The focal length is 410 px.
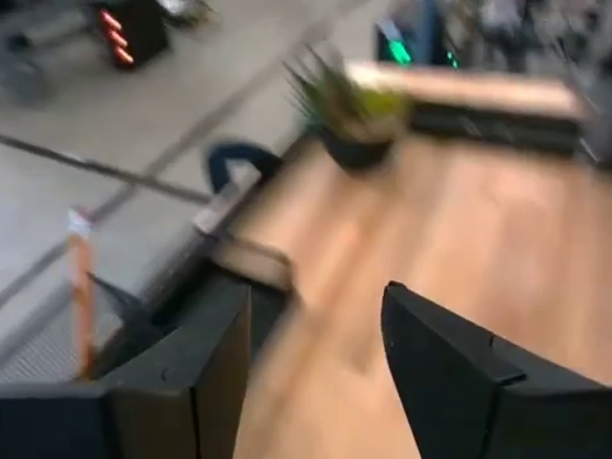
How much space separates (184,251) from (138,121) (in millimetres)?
2327

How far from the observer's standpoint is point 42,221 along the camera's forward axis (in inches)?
72.01

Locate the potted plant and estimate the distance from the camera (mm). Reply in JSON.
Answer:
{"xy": [348, 107], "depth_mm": 454}

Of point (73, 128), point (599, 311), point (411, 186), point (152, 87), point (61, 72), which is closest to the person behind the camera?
point (599, 311)

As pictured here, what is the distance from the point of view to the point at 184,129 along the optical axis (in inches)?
91.15

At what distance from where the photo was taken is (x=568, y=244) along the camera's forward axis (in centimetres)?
38.2

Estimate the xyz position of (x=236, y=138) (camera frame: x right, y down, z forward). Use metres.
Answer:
(-0.374, -0.487, 2.199)

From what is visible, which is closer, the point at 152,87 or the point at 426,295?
the point at 426,295

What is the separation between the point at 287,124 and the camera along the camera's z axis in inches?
88.67

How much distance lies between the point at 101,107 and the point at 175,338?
9.837 feet

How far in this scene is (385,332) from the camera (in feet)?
0.337

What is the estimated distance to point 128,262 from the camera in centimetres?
158.4

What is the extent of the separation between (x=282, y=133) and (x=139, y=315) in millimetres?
1957

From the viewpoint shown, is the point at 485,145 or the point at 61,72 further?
the point at 61,72

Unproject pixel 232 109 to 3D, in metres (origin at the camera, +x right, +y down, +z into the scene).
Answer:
(-0.439, -0.716, 2.446)

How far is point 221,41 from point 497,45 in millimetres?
2034

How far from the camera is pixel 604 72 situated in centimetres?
51.4

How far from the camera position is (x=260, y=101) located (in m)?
2.479
